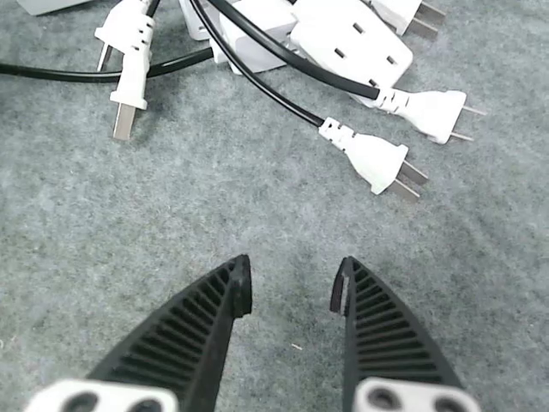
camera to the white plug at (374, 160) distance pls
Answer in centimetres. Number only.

18.3

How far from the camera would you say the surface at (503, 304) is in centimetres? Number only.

17.5

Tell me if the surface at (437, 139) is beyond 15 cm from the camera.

yes

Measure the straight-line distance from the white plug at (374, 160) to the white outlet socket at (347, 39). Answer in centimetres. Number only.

6.5

